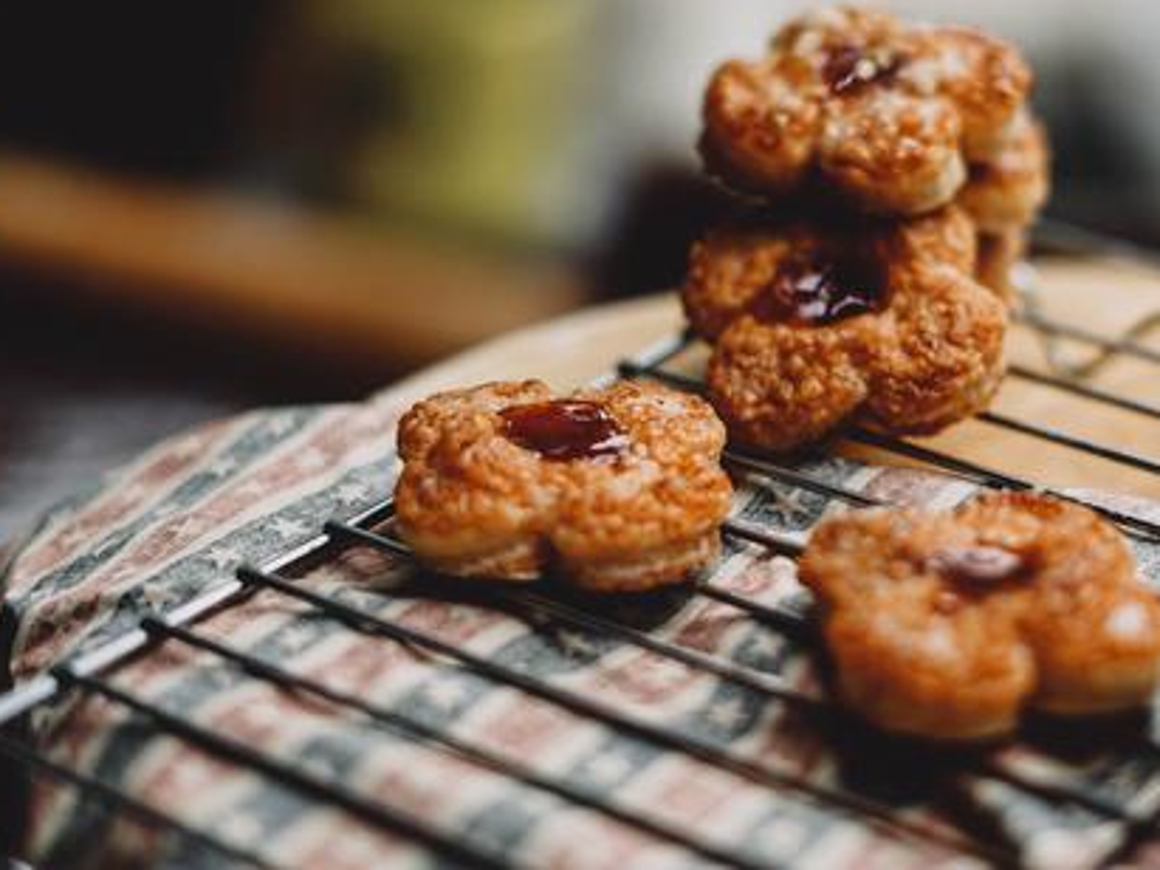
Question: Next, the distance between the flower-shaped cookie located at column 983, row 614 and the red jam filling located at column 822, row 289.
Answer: 0.101 meters

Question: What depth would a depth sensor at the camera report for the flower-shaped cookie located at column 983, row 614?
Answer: 0.436 meters

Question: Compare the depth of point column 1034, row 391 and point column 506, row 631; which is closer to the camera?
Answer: point column 506, row 631

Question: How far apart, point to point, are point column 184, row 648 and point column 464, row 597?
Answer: 0.042 meters

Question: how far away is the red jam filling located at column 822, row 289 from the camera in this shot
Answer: 0.522 meters

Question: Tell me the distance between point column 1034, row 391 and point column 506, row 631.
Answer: 0.125 meters

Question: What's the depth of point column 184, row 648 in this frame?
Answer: 0.450 meters

